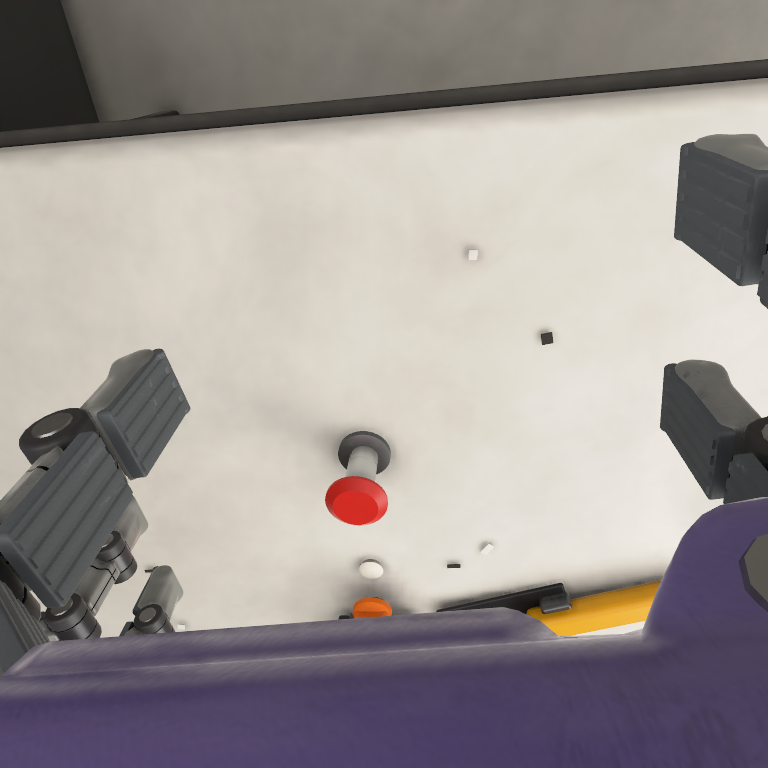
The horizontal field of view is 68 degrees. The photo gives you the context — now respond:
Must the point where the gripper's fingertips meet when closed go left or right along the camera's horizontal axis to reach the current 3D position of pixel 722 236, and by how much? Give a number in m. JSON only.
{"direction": "right", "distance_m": 0.057}

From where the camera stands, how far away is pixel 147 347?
1.693 feet

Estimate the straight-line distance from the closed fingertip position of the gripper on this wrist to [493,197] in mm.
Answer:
316

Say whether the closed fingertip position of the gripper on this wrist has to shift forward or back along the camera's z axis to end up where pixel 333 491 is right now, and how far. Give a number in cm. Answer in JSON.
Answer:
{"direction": "forward", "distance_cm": 34.3}

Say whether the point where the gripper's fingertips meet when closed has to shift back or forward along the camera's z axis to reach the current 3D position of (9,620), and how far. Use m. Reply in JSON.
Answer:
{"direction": "back", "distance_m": 0.067}

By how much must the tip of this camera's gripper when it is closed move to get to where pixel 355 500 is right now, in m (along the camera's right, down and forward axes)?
(-0.031, 0.112, 0.342)

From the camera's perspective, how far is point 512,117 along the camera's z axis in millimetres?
398

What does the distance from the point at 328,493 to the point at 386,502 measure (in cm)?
5.2

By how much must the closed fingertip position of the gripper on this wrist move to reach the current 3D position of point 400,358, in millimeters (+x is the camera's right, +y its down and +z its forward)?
(9, -12, 356)

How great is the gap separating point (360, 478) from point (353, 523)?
4.7 centimetres

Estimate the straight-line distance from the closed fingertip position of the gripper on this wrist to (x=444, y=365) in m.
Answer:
0.359

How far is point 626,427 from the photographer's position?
52.2cm

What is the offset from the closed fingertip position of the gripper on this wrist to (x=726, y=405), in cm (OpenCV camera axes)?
(7.1, 1.5, -2.0)

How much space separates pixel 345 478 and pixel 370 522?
0.164 ft

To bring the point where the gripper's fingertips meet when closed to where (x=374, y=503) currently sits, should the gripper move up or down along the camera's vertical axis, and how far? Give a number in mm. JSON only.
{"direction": "down", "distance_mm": 114}

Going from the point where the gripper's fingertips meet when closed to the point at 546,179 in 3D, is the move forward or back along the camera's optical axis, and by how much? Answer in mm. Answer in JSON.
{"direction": "forward", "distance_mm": 269}

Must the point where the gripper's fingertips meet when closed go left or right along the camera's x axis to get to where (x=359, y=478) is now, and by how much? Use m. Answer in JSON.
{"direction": "left", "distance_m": 0.027}

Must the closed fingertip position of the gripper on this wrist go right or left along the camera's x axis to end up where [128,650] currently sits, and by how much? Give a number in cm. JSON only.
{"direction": "left", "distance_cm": 2.6}

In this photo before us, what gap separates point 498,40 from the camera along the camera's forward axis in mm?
1032

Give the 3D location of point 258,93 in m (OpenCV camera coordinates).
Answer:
(-0.247, -0.572, 1.107)
